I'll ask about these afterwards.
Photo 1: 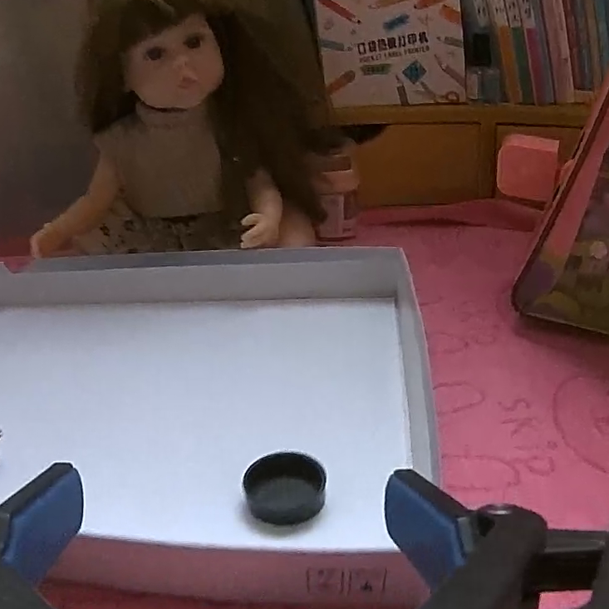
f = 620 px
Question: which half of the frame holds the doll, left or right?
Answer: Left.

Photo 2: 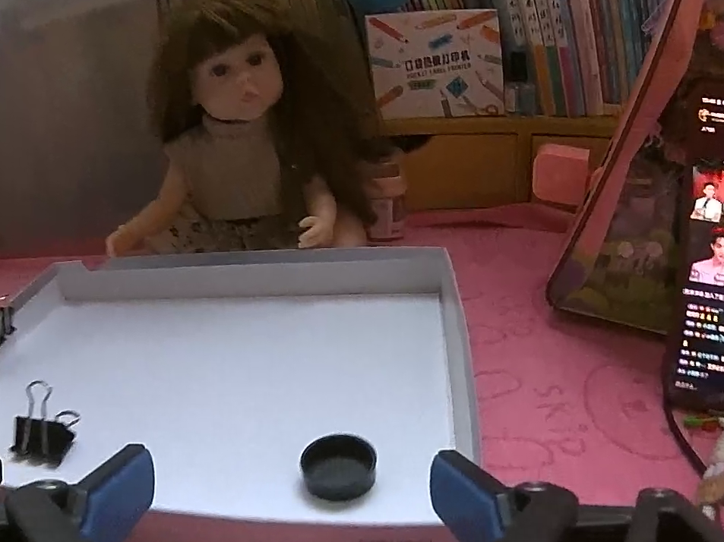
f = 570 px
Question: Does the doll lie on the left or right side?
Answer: Left.

